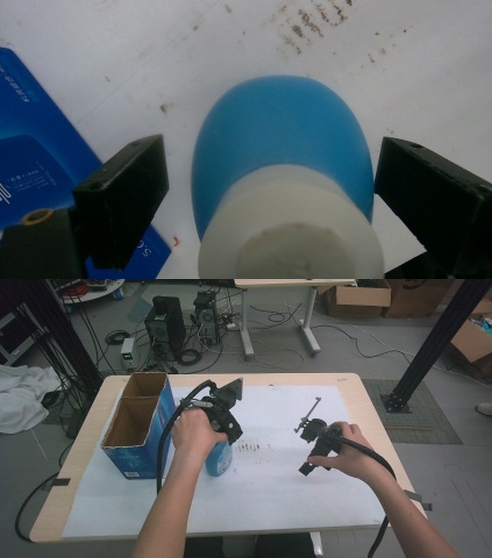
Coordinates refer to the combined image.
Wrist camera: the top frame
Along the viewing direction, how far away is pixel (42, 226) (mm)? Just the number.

59

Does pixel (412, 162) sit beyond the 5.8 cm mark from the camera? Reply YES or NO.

YES

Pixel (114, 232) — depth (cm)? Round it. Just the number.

7

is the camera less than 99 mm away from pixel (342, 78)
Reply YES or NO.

NO

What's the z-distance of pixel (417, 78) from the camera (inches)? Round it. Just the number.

8

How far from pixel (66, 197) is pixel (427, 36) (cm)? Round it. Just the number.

31

